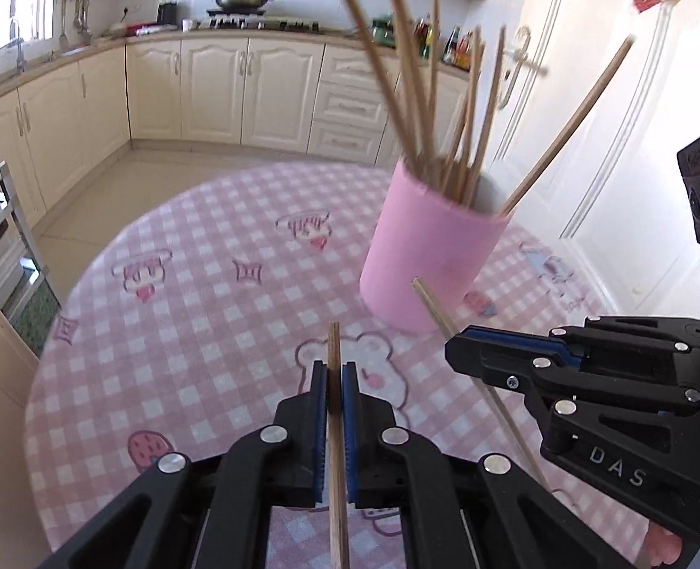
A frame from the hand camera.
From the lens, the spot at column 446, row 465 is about 0.07m away.
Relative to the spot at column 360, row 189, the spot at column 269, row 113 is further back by 1.26m.
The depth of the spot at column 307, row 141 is 1.76m.
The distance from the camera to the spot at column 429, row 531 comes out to 0.05m.
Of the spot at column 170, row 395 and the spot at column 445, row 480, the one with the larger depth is the spot at column 170, row 395.
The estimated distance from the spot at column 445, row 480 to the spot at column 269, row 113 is 1.91m.
